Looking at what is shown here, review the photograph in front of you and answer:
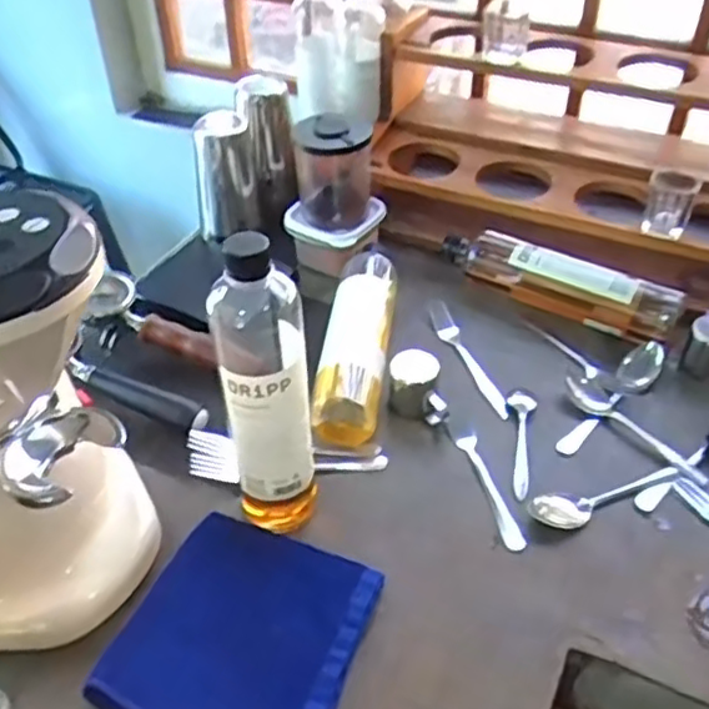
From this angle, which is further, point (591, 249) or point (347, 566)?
point (591, 249)

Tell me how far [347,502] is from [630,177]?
541mm

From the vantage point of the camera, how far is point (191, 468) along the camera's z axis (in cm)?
68.3

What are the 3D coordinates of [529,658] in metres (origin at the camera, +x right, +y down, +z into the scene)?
(0.133, 0.230, 0.569)

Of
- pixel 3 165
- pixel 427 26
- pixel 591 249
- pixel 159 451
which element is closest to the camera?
pixel 159 451

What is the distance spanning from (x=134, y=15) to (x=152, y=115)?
0.553 feet

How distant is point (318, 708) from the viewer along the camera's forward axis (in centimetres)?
52.5

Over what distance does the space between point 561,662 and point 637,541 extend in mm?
134

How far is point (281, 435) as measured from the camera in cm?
57.3

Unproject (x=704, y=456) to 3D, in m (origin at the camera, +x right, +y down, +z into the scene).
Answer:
(0.323, 0.094, 0.692)

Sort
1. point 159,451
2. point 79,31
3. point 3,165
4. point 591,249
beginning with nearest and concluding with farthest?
point 159,451 → point 591,249 → point 79,31 → point 3,165

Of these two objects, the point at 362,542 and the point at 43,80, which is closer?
the point at 362,542

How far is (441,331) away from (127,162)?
0.795 meters

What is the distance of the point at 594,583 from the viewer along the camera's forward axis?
608mm

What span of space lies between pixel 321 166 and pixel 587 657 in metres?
0.567

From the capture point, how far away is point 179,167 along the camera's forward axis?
130.8cm

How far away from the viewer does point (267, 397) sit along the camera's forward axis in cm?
53.5

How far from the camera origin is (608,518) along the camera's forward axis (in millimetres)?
656

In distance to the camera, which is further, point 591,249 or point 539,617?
point 591,249

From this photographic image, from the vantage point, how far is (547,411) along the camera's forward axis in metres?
0.763

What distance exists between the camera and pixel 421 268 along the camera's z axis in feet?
3.049

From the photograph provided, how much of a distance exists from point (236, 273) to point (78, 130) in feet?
3.393

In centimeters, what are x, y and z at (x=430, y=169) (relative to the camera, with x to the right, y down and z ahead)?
(10.6, -26.0, 105.4)
